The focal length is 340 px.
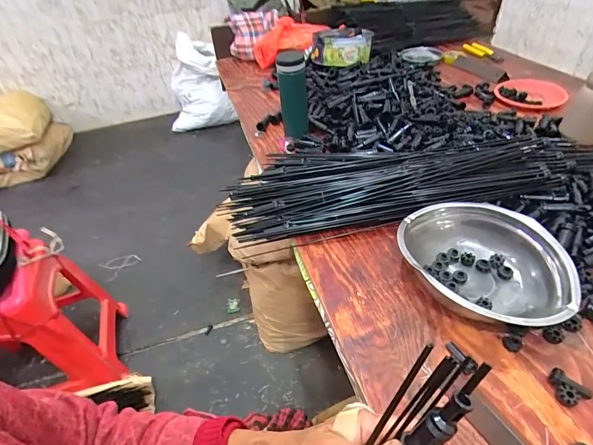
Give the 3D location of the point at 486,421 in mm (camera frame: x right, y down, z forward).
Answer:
(194, 202, 344)

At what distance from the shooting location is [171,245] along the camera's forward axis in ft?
5.939

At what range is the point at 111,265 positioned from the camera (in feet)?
5.563

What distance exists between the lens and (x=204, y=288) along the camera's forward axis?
153.3cm

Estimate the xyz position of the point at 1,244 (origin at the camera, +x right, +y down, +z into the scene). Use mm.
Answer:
(-773, 58, 901)

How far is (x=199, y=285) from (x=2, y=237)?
30.19 inches

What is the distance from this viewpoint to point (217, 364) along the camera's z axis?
125.6cm

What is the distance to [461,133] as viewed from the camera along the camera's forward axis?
0.734m

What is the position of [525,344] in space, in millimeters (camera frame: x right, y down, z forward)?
(281, 149, 415)

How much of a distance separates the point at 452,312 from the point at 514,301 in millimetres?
87

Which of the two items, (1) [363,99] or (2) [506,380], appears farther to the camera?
(1) [363,99]

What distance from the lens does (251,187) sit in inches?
26.07

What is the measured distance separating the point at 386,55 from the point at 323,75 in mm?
315

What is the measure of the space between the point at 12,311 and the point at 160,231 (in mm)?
1003

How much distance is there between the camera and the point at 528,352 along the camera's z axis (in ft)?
1.343

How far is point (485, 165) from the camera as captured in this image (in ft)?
1.916

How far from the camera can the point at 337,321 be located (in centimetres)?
46.4

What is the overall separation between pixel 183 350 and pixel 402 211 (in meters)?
1.060

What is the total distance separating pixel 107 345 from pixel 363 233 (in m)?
1.144

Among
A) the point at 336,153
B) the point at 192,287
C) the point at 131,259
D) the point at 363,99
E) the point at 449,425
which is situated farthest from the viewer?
the point at 131,259

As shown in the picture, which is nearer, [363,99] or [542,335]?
[542,335]

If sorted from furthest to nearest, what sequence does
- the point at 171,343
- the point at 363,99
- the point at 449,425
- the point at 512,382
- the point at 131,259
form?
the point at 131,259
the point at 171,343
the point at 363,99
the point at 512,382
the point at 449,425
